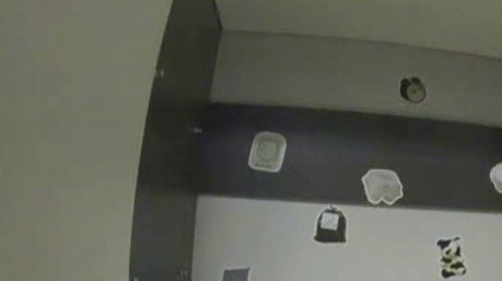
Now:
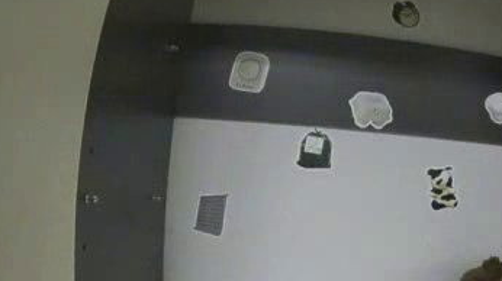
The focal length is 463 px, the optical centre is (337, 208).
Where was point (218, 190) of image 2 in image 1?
[240, 264]
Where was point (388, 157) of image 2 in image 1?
[399, 229]
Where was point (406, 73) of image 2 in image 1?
[415, 148]
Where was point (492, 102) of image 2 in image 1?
[497, 172]
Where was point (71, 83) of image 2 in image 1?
[118, 181]
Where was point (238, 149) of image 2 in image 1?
[259, 226]
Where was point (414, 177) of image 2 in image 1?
[424, 247]
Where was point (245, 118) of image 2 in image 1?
[265, 196]
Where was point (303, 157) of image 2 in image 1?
[320, 232]
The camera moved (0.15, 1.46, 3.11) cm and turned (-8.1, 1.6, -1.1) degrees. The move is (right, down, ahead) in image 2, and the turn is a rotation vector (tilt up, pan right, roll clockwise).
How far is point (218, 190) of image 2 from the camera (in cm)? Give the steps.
In image 1: (240, 264)
Lens distortion: too large to triangulate
Depth by eye ≈ 45.7 cm
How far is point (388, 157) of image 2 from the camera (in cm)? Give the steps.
In image 1: (399, 229)
Lens distortion: too large to triangulate
Depth by eye ≈ 47.7 cm
